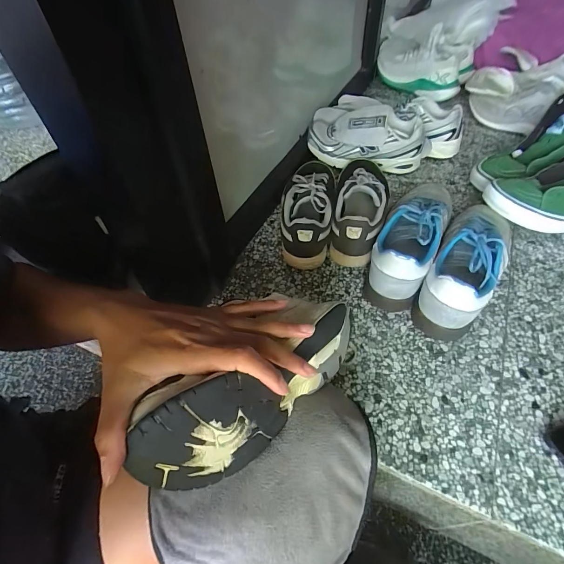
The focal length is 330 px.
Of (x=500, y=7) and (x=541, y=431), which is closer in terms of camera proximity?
(x=541, y=431)

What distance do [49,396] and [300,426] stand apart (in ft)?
1.846

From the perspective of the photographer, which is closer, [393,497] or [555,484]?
[555,484]

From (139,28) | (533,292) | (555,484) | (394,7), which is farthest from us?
(394,7)

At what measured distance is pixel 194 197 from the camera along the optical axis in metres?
0.412

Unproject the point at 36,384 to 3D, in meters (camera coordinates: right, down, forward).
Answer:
(-0.474, 0.198, 0.633)

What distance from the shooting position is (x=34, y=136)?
901 mm

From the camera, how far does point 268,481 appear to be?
0.284m

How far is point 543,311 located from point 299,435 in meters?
0.424

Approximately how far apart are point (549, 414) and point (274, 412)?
34.6 centimetres

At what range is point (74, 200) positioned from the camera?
1.347 ft

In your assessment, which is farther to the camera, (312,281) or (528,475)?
(312,281)

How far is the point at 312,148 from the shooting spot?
69.9 cm

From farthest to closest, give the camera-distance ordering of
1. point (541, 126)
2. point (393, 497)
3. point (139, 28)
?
point (541, 126) > point (393, 497) > point (139, 28)

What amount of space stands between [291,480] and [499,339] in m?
0.356

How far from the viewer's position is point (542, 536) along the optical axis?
1.054 feet

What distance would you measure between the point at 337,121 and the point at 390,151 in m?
0.134

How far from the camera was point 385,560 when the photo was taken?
1.291 feet

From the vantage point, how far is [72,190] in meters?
0.402

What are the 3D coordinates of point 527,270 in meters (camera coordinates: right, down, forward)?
(0.399, -0.019, 0.532)

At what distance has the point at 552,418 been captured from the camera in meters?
0.388

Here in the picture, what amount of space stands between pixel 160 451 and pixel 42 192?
1.150ft

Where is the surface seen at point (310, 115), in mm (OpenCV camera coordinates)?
(65, -380, 747)
